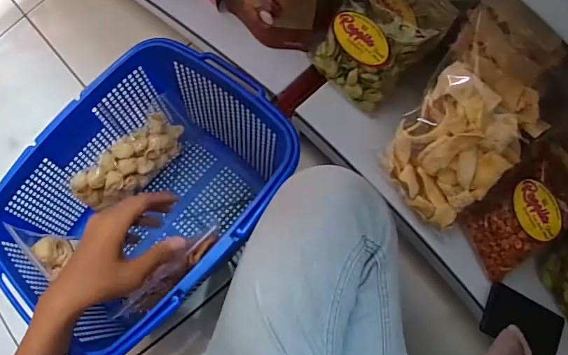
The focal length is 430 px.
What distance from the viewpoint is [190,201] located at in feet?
2.335

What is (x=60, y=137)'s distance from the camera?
544mm

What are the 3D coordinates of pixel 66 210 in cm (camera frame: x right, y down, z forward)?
(-34.3, 5.2, 62.0)

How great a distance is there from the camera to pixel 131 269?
16.45 inches

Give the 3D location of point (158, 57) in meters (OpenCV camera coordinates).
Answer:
(-0.180, -0.179, 0.601)

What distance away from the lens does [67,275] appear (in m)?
0.384

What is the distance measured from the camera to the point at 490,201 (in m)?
0.553

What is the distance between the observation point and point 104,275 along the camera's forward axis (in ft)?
1.304

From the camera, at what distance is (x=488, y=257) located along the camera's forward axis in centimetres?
57.1

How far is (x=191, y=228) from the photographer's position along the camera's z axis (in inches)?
27.72

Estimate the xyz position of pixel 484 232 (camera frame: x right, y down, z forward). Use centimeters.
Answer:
(29.1, 7.4, 56.6)

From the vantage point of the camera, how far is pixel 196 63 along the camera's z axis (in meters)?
0.558
